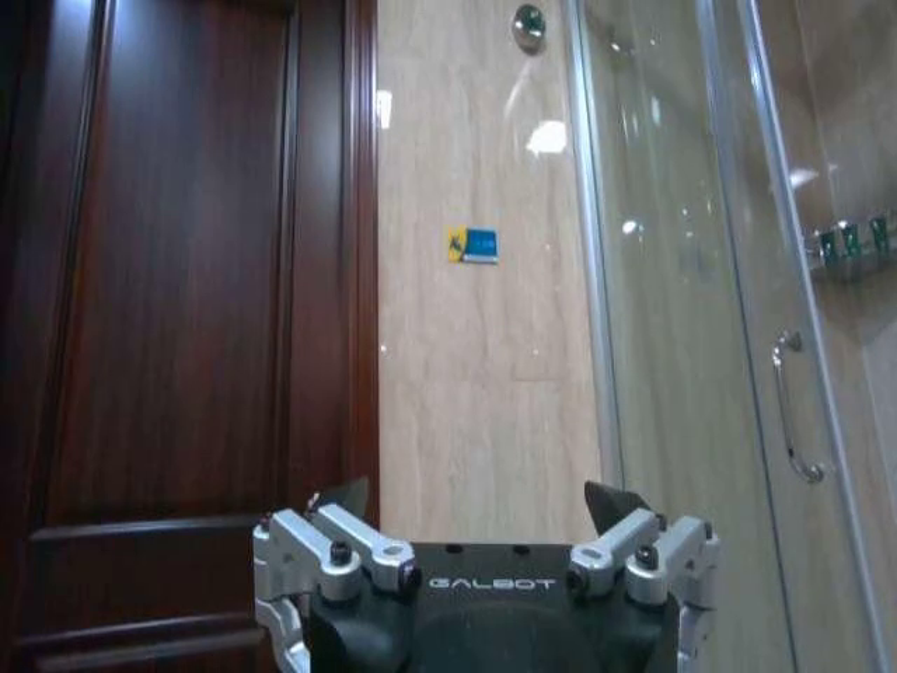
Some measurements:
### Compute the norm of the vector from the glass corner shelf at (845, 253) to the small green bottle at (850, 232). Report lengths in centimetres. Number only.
4.5

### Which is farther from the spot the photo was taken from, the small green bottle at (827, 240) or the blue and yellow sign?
small green bottle

